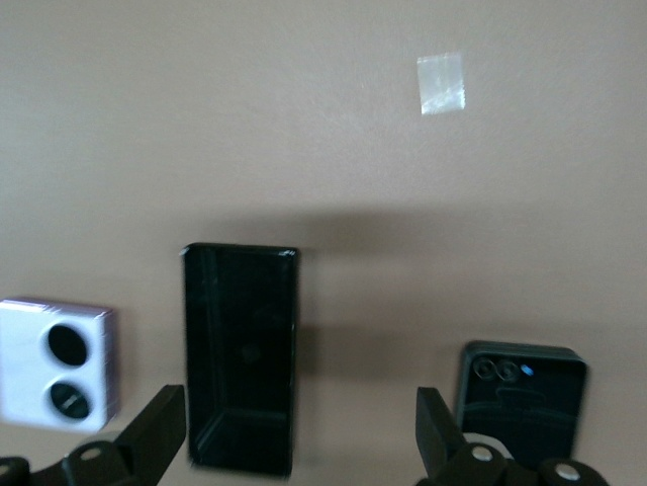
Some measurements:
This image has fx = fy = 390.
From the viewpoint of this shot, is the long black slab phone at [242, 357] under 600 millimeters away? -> yes
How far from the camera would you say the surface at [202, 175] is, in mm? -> 240 millimeters
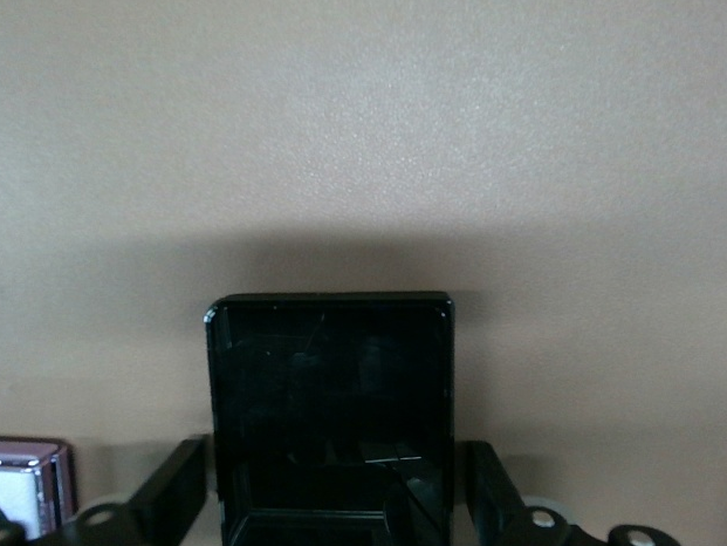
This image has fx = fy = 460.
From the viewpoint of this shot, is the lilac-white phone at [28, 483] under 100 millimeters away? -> no
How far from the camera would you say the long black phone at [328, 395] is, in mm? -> 127 millimeters
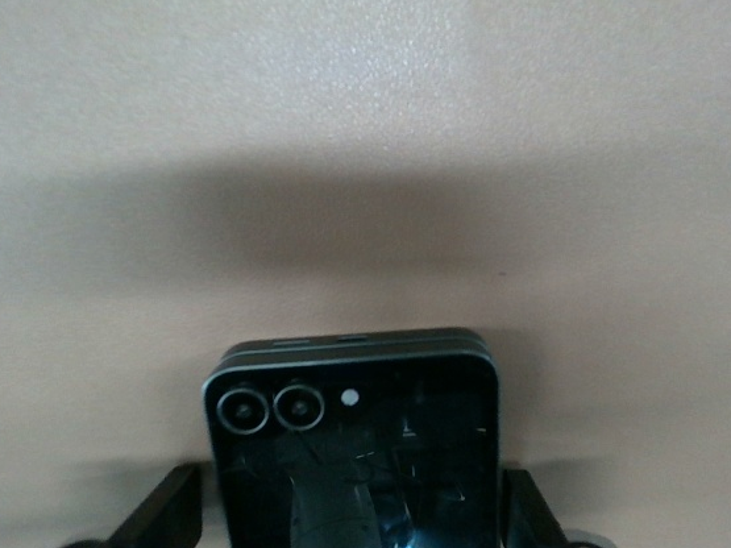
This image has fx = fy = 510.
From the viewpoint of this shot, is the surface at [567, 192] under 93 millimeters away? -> no
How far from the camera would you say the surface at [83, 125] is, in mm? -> 117 millimeters
